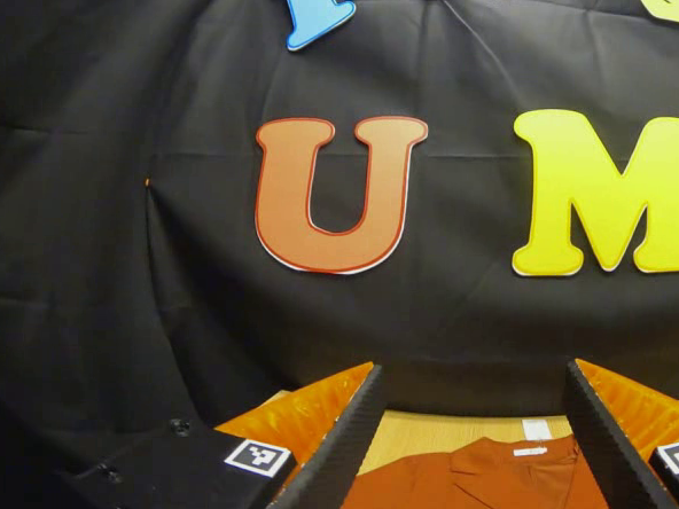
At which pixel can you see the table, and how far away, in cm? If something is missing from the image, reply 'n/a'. (437, 430), 62.3 cm
